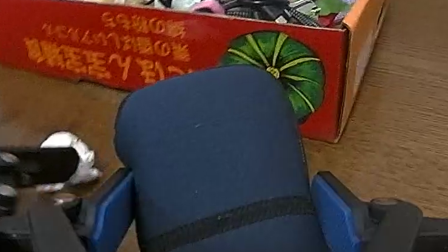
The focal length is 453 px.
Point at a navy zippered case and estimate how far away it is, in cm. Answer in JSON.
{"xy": [216, 168], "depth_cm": 11.7}
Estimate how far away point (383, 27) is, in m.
0.365
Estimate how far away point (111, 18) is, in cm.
26.8
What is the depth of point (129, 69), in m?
0.285
